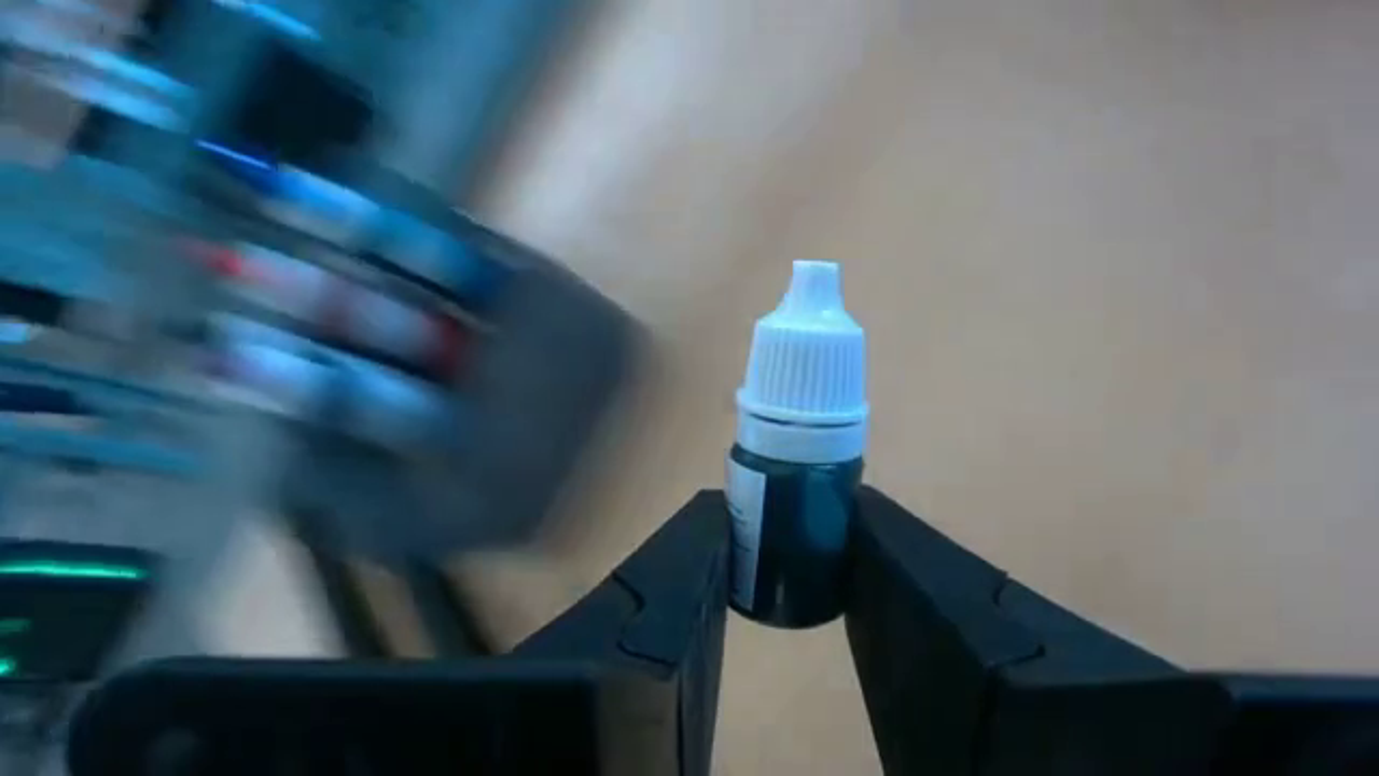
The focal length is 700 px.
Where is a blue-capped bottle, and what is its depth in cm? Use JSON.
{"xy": [802, 395], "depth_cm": 8.7}
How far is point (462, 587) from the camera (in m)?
0.343
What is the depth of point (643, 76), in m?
0.368
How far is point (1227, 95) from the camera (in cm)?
20.6
